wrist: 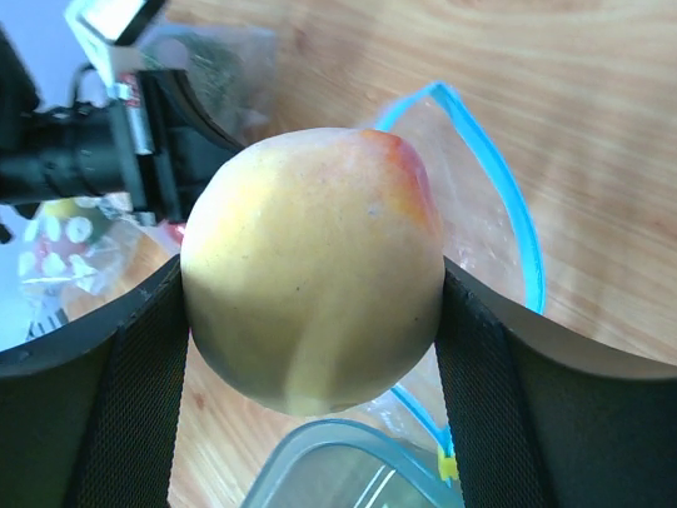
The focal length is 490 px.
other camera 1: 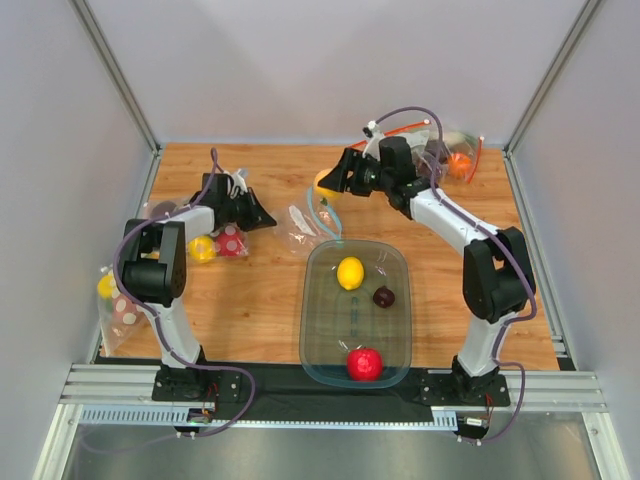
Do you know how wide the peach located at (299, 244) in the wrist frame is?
About 0.065 m across.

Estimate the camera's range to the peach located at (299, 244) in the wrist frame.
I'd estimate 0.109 m.

